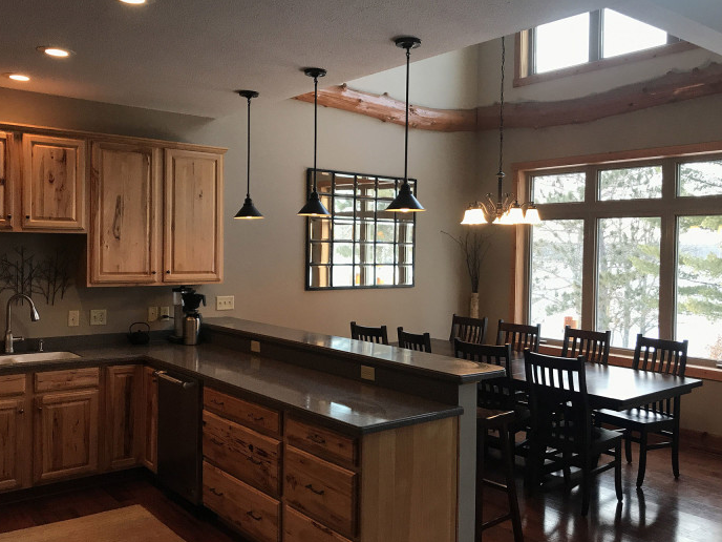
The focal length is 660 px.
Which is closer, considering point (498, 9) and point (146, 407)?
point (498, 9)

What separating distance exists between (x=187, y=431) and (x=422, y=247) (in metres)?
3.43

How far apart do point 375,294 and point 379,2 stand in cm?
378

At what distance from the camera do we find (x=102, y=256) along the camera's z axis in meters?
4.36

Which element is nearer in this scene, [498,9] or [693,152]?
[498,9]

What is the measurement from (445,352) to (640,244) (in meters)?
2.21

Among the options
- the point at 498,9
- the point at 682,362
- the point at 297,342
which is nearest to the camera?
the point at 498,9

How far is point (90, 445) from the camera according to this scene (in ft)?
13.6

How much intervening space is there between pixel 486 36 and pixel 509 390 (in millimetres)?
2217

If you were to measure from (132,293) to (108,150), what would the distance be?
3.45 feet

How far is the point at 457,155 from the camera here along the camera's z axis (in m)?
6.86

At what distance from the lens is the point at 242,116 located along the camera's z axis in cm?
528

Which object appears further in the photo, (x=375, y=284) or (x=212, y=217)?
(x=375, y=284)

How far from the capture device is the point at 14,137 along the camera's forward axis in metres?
4.02

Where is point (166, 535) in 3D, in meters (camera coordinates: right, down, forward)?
(-1.04, 1.41, 3.52)

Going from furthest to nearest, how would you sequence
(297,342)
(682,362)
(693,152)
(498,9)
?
1. (693,152)
2. (682,362)
3. (297,342)
4. (498,9)

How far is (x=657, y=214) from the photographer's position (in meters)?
5.65

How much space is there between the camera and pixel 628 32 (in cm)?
586

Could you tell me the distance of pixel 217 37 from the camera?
3.11m

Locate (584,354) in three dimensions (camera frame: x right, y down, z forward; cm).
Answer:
(173, 65, 511)

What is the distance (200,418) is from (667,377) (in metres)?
3.04

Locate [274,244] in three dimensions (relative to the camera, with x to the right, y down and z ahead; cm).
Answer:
(-72, -22, 551)

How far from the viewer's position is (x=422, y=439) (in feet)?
9.04
